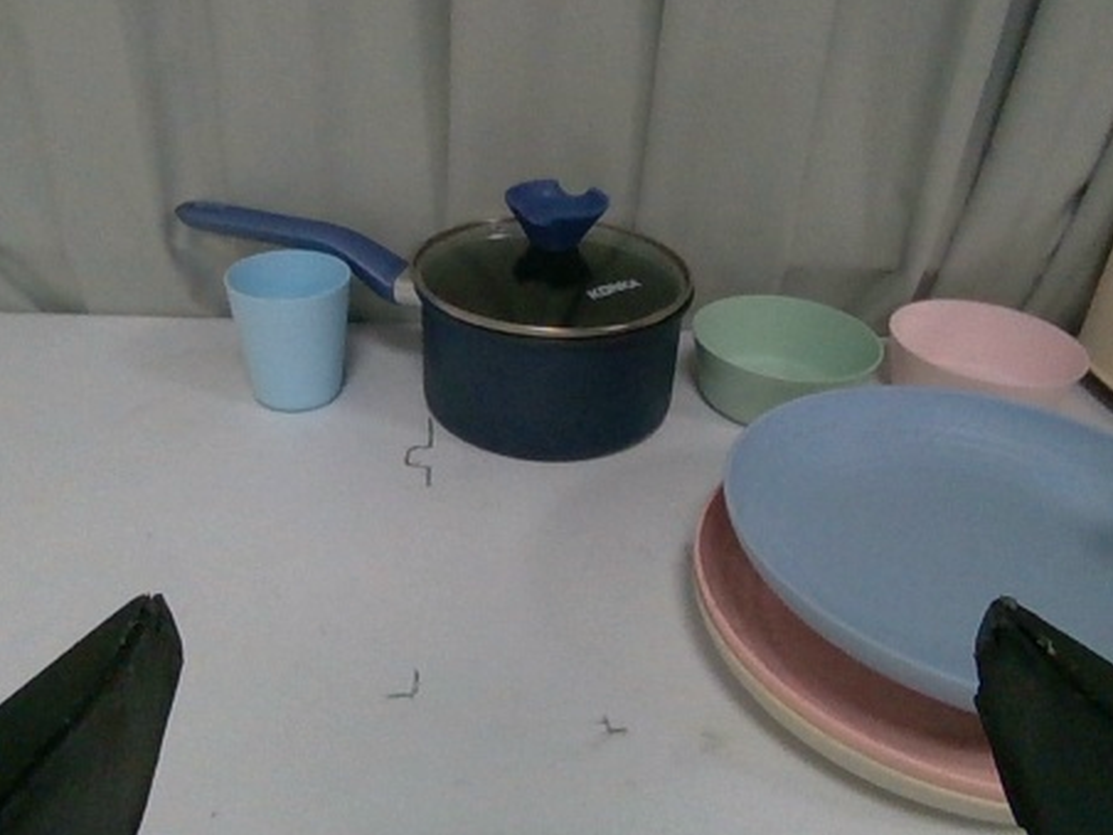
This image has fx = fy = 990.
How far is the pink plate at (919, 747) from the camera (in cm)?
37.9
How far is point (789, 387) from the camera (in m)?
0.58
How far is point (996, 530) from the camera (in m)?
0.47
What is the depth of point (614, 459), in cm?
58.0
